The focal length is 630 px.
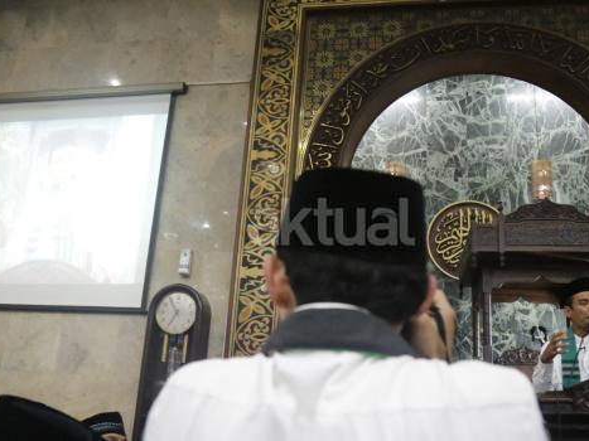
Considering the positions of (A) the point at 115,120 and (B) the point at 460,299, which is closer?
(A) the point at 115,120

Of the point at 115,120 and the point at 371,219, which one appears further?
the point at 115,120

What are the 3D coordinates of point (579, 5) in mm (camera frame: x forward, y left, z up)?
(4494, -2074, 1566)

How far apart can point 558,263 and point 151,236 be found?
284 cm

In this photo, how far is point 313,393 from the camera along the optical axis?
889mm

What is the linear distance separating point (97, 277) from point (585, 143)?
514cm

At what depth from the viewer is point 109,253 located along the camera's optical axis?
4.59m

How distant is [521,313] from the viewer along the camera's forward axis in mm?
6205

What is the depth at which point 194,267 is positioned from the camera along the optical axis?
4374mm

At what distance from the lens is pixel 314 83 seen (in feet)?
15.1

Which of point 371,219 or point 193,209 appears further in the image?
point 193,209

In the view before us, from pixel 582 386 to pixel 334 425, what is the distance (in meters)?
2.51

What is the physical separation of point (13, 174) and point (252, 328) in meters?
2.36

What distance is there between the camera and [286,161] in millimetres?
4365

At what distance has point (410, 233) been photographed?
3.54ft

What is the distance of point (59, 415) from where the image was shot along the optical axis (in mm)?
1623

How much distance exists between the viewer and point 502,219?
169 inches

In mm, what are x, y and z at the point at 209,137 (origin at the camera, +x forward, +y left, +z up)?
(4699, 620, 609)

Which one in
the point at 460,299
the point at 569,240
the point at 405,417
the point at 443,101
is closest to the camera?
the point at 405,417

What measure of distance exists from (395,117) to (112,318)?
162 inches

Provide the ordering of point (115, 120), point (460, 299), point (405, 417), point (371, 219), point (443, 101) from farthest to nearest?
point (443, 101), point (460, 299), point (115, 120), point (371, 219), point (405, 417)

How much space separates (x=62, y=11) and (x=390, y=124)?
11.7ft

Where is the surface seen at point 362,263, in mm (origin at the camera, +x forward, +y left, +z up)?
(1025, -111, -71)
